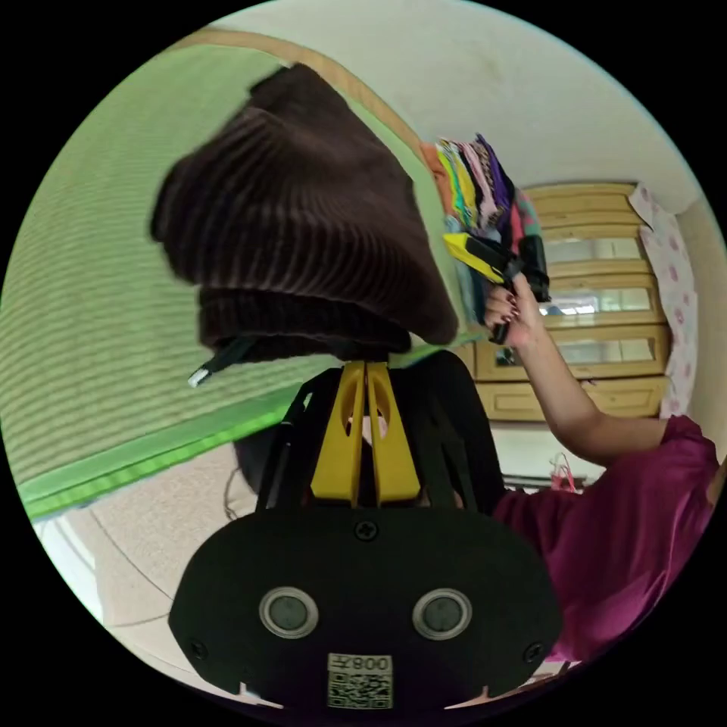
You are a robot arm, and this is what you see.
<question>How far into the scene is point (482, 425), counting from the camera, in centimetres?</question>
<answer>53.1 cm</answer>
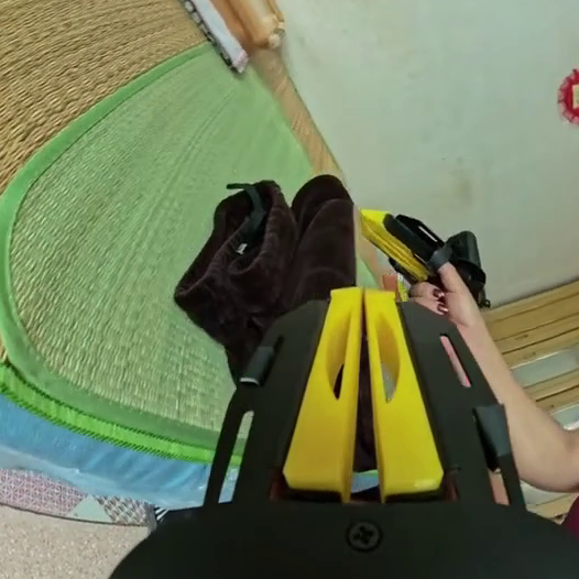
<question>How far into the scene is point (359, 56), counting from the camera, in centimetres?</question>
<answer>109.4 cm</answer>
